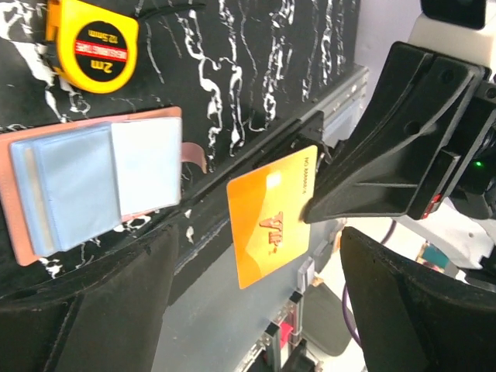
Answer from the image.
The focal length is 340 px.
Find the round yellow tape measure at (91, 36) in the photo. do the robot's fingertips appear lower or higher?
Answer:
lower
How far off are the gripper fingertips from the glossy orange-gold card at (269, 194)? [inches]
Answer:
1.0 inches
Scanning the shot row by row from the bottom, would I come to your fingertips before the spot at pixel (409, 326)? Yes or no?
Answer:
no
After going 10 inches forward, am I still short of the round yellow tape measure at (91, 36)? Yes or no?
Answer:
no
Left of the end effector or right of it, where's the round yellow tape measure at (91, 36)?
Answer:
left
